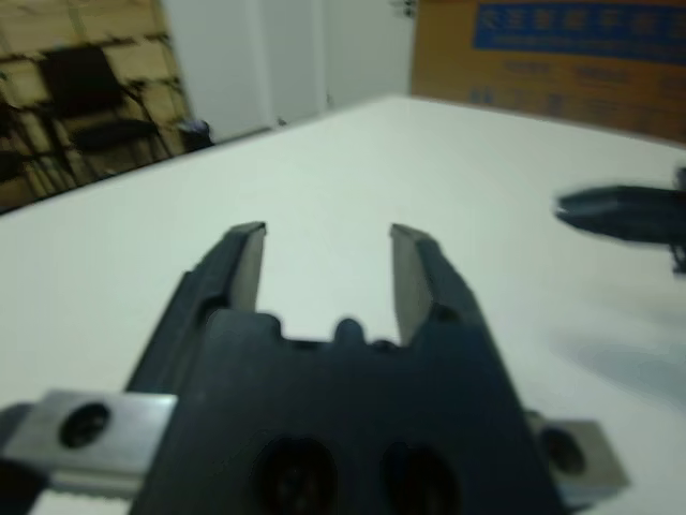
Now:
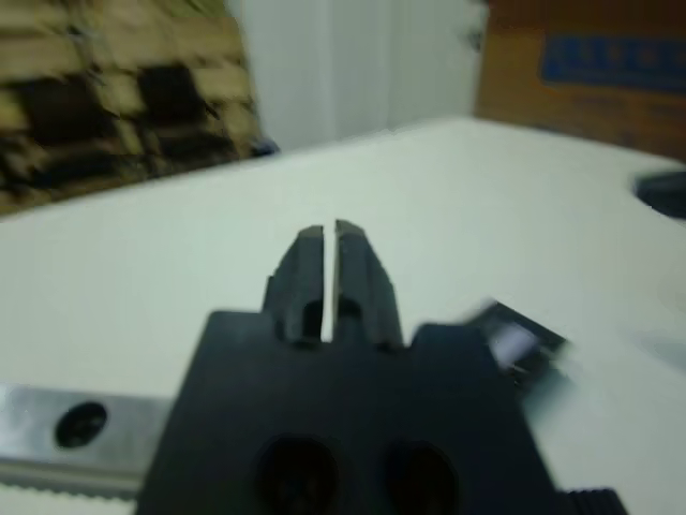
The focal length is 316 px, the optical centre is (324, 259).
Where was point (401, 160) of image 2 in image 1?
[333, 149]
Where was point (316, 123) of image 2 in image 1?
[253, 101]
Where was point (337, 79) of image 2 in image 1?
[269, 52]
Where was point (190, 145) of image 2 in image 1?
[110, 135]
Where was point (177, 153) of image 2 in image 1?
[94, 144]
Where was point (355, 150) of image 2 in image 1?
[284, 140]
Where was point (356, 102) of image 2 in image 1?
[292, 76]
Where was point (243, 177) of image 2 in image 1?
[152, 184]
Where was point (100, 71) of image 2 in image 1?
out of view
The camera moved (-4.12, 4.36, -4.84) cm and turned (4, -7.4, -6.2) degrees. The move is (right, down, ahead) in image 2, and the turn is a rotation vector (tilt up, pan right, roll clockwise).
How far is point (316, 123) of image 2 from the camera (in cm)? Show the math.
Same point in image 1: (253, 101)
Lens distortion: small
With the camera's turn undone = (253, 101) rotated by (-4, 7.4, 6.2) degrees = (312, 126)
Shift in x = 312 − 316 = -4 px, too small to triangulate
Depth by eye ≈ 280.9 cm
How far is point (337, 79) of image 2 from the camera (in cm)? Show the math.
Same point in image 1: (269, 52)
Lens distortion: small
With the camera's turn undone = (269, 52) rotated by (-4, 7.4, 6.2) degrees = (332, 82)
Shift in x = 332 − 337 = -5 px, too small to triangulate
Depth by eye ≈ 266.3 cm
